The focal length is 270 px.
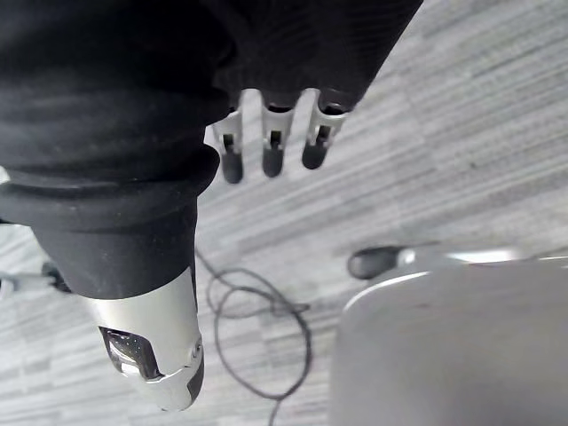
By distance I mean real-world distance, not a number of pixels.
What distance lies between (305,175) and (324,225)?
0.425ft

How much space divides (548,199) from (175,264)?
0.66 metres

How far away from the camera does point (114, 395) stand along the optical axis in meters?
0.78

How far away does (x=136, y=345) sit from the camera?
92 mm

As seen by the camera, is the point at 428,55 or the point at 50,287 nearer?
the point at 428,55

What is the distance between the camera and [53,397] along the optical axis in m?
0.86

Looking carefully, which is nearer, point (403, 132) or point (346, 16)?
point (346, 16)

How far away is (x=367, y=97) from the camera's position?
60.8cm

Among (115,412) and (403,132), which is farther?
(115,412)

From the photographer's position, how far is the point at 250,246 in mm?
668

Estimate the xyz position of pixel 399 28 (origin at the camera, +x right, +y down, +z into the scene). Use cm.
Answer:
(3.4, -5.4, 7.4)

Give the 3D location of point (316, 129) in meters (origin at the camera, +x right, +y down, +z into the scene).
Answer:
(0.026, -0.062, 0.174)

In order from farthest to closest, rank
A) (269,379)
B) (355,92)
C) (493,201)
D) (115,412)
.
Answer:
(115,412) → (269,379) → (493,201) → (355,92)

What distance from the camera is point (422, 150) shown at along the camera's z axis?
21.82 inches

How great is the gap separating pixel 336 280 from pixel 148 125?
1.897ft

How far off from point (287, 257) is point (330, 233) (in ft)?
0.38

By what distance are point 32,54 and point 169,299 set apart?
0.170 feet

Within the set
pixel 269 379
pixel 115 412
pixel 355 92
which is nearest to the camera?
pixel 355 92

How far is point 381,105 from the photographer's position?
59.3 centimetres

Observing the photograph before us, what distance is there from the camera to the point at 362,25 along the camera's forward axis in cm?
6.5

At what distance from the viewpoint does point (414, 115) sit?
567 millimetres

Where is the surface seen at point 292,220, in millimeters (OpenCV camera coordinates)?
(37, -7, 636)

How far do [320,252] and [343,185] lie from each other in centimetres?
15.8
